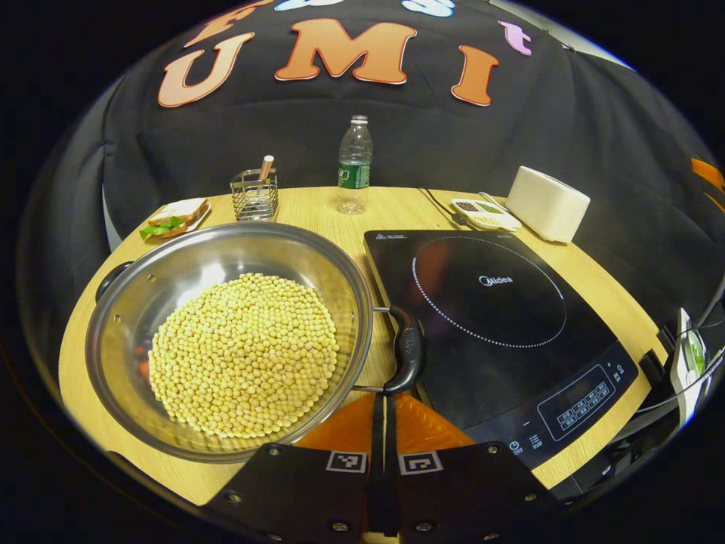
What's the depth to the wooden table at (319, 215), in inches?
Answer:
Maybe 17.9 in.
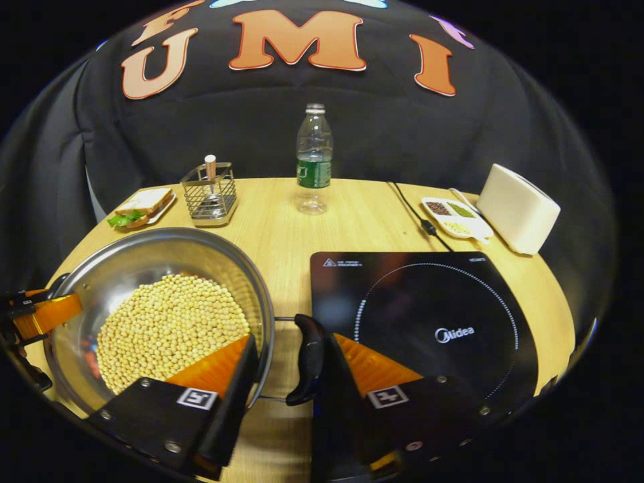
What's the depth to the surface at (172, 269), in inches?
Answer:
Maybe 9.0 in.
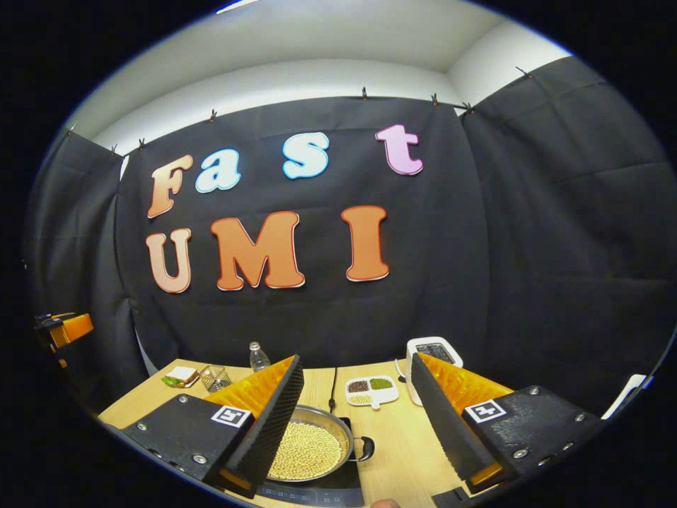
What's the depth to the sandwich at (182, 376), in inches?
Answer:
Maybe 23.5 in.
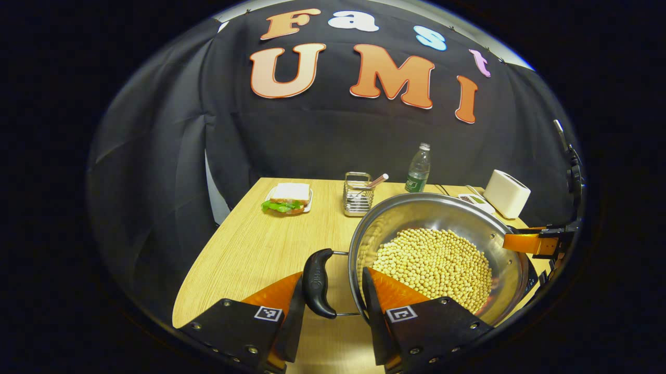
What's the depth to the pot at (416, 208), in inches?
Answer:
Maybe 9.2 in.
